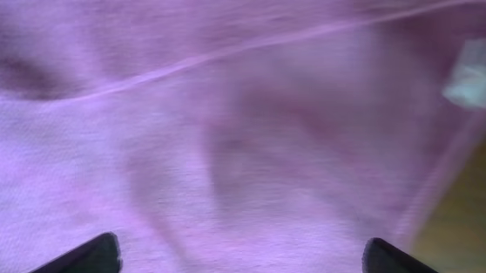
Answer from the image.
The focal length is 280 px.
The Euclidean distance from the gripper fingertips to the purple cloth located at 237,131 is 3.1 inches.
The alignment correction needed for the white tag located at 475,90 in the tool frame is 5.5 inches to the right and 1.5 inches up.
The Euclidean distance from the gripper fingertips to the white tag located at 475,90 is 6.9 inches.
